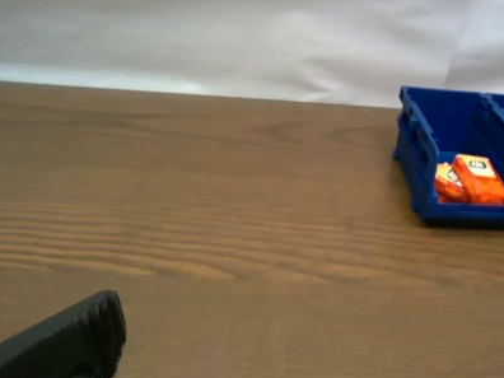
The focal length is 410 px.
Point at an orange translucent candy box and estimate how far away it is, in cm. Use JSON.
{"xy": [489, 192], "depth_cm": 37.7}
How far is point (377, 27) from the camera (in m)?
0.540
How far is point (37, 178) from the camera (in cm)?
40.5
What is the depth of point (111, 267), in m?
0.318
